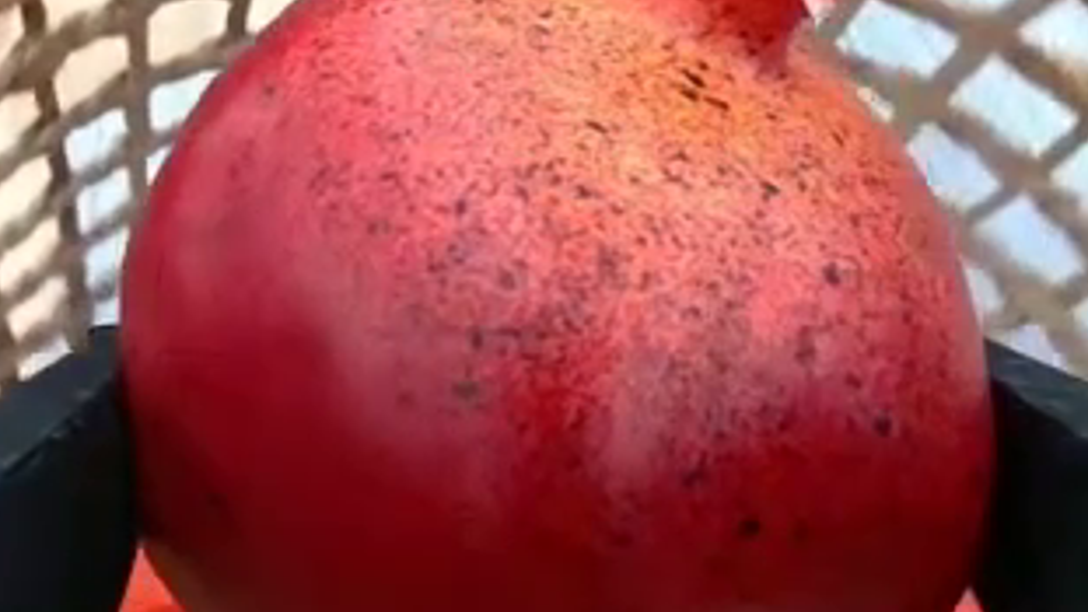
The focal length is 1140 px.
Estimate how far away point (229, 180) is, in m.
0.09
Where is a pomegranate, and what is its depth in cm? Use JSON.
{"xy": [557, 382], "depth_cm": 7.5}
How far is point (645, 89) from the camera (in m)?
0.08
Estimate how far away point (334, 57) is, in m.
0.09
